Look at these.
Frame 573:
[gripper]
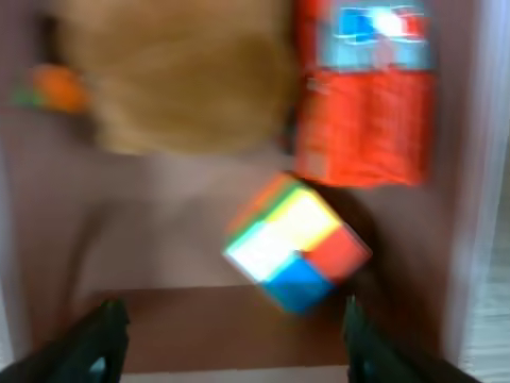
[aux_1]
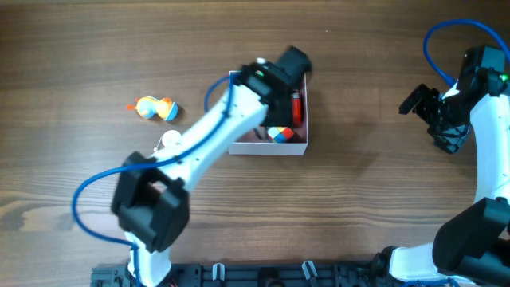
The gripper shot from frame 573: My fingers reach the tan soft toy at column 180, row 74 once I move 21 millimetres left, 55 millimetres up and 65 millimetres forward.
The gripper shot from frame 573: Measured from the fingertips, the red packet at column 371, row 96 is 100 millimetres away.
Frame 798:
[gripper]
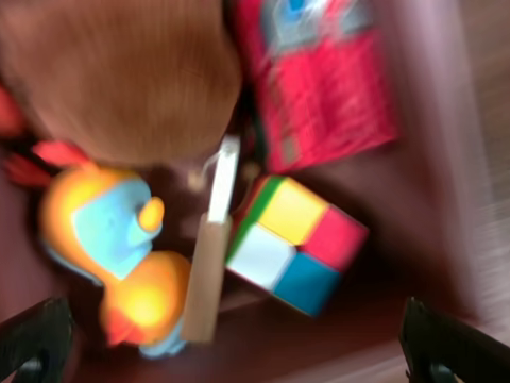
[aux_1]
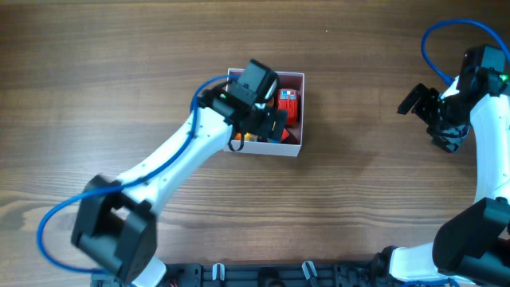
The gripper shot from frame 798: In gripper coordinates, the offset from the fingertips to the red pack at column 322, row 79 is 35 millimetres right, 52 millimetres up and 73 millimetres forward.
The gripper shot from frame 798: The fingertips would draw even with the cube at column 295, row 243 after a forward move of 62 millimetres.
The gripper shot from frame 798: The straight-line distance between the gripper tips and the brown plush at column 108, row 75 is 88 millimetres.
